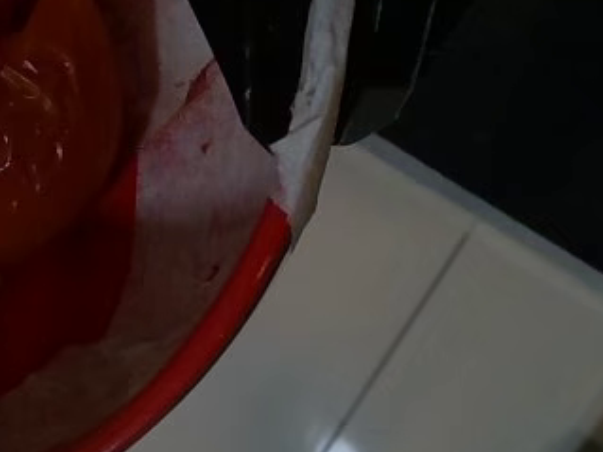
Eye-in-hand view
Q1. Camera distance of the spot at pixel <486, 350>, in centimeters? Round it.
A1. 72 centimeters

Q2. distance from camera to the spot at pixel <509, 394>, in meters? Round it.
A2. 0.73 meters

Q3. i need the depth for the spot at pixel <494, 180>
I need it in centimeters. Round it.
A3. 70 centimeters

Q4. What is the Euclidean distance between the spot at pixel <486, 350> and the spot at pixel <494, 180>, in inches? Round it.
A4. 6 inches

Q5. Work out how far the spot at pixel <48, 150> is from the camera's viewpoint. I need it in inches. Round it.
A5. 6 inches

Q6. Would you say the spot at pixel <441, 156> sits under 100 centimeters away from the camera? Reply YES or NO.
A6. YES

